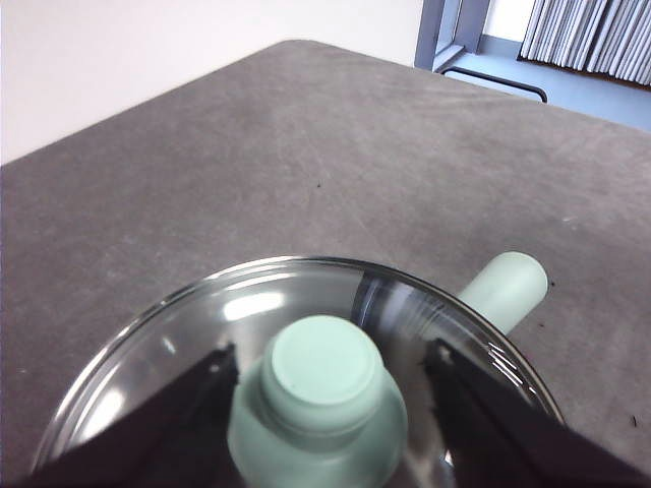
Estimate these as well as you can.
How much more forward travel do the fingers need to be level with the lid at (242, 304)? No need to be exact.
0.06 m
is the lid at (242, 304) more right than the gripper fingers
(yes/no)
no
